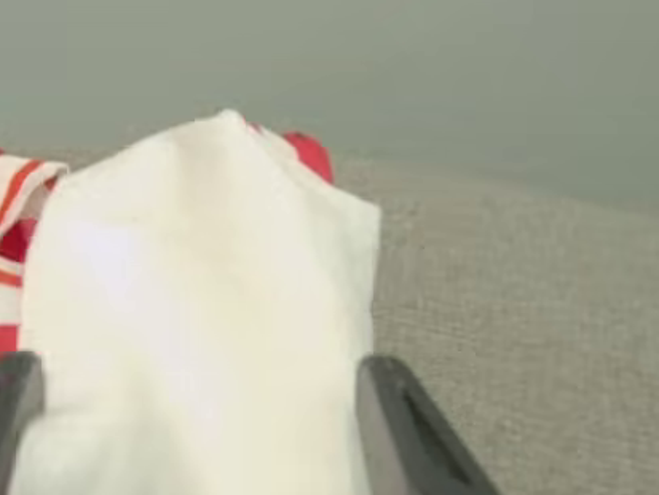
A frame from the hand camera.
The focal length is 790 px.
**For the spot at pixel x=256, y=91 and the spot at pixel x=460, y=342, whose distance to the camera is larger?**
The spot at pixel x=256, y=91.

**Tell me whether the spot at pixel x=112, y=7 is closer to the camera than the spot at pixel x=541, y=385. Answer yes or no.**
No.

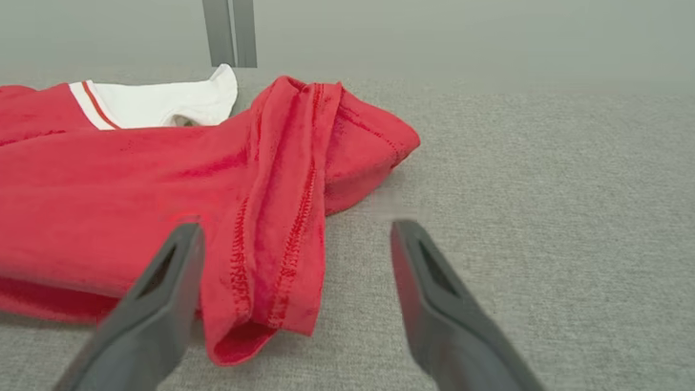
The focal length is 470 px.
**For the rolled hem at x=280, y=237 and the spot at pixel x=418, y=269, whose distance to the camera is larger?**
The rolled hem at x=280, y=237.

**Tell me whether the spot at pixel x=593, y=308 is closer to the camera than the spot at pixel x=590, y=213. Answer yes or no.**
Yes.

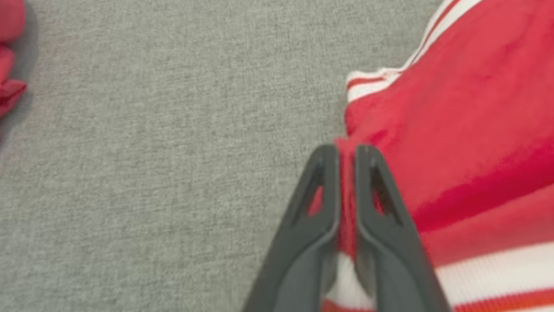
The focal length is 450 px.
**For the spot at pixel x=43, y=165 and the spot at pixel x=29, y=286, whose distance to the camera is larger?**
The spot at pixel x=43, y=165.

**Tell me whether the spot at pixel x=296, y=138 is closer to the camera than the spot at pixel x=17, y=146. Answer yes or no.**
Yes.

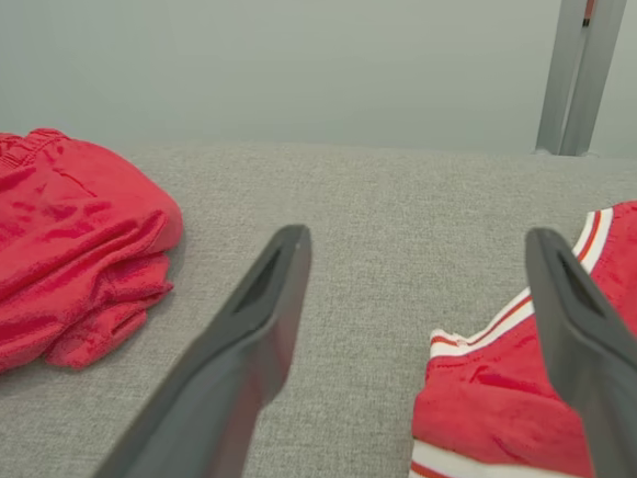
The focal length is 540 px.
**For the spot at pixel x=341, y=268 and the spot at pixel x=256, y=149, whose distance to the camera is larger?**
The spot at pixel x=256, y=149.

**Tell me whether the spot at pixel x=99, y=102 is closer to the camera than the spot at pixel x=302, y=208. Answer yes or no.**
No.

